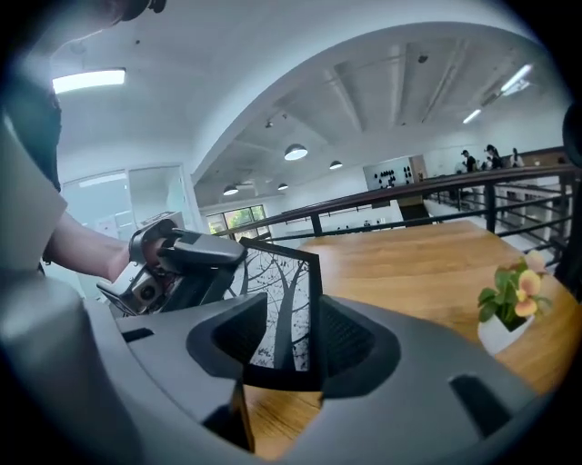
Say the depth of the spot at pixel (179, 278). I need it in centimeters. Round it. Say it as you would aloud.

twelve centimetres

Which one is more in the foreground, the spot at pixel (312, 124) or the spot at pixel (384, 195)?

the spot at pixel (384, 195)

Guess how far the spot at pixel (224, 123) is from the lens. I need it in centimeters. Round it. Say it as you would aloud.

one hundred thirty-one centimetres

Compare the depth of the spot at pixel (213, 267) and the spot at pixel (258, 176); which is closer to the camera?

the spot at pixel (213, 267)

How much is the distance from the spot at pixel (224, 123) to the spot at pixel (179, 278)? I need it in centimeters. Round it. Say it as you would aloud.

one hundred ninety centimetres

